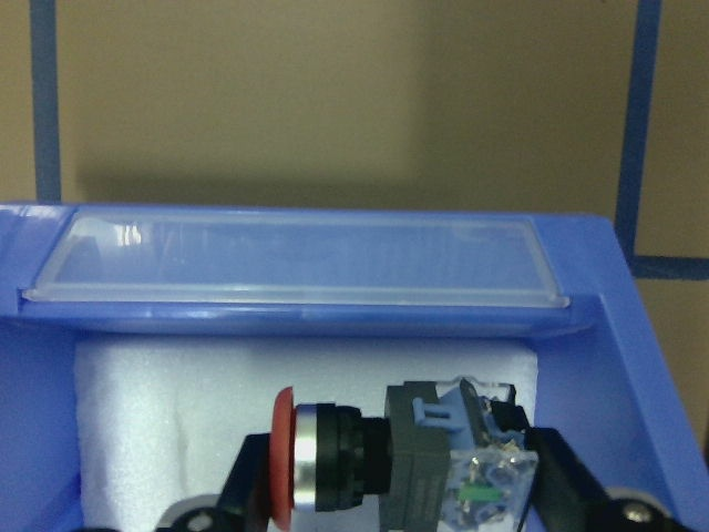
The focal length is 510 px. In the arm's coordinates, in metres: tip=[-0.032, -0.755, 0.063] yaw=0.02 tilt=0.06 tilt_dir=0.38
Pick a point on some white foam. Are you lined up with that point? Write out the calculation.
White foam: pixel (168, 407)
Where the gripper would land: (397, 452)
Offset right in the image: about -0.083 m
Offset up in the image: about 0.002 m
Image right, in the arm's axes = (cos(yaw), sin(yaw)) = (cos(0.02), sin(0.02)) = (1.000, 0.020)
Image up, in the arm's axes = (-sin(yaw), cos(yaw)) = (-0.020, 1.000)
Move = offset right * image right + offset up * image up = -0.083 * (1.000, 0.020) + 0.002 * (-0.020, 1.000) = (-0.083, 0.000) m
New position = tip + move = (-0.032, -0.755) + (-0.083, 0.000) = (-0.115, -0.755) m
Distance to move = sqrt((-0.083)^2 + 0.000^2) = 0.083 m
Lined up (within 0.02 m)? 0.083 >= 0.02, so no
